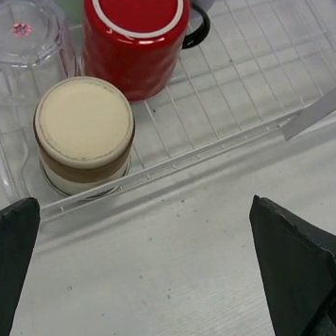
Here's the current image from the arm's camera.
Query: fingertips to the tan cup near (85, 133), forward component along the gripper's pointing direction only, in mm?
Result: 95 millimetres
Query: The tan cup near (85, 133) - right of the hand or not? Yes or no?
Result: No
